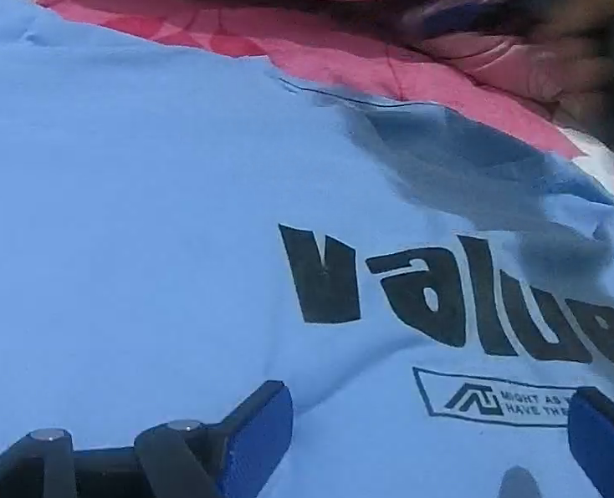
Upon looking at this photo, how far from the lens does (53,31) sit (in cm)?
26.0

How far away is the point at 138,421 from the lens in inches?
5.39

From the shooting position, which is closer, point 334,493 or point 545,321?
point 334,493

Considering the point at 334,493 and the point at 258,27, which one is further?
the point at 258,27

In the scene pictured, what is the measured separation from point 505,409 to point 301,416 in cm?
6.7

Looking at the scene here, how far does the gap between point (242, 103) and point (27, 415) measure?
19.4 cm

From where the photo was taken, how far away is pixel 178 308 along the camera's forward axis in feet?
0.56

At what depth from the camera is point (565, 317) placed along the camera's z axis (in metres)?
0.23

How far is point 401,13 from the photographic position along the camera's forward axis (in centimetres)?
46.6

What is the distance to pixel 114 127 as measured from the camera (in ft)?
0.76

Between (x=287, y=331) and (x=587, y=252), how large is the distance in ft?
0.58

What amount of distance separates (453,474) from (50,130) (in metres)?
0.18

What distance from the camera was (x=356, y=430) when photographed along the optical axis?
160 millimetres

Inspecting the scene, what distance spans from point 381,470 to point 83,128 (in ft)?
0.53

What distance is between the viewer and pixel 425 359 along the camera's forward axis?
0.618 ft

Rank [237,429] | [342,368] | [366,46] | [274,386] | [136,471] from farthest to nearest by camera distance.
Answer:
[366,46], [342,368], [274,386], [237,429], [136,471]

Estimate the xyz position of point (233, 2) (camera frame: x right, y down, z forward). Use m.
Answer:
(-0.057, -0.173, 0.419)

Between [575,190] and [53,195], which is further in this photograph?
[575,190]

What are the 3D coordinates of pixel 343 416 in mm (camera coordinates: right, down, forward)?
(9, 45, 163)

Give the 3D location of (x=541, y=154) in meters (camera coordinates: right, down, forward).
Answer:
(0.140, -0.058, 0.356)

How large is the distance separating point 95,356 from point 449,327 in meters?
0.12

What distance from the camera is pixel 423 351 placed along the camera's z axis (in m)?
0.19

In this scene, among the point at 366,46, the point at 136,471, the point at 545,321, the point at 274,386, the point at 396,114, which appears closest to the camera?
the point at 136,471
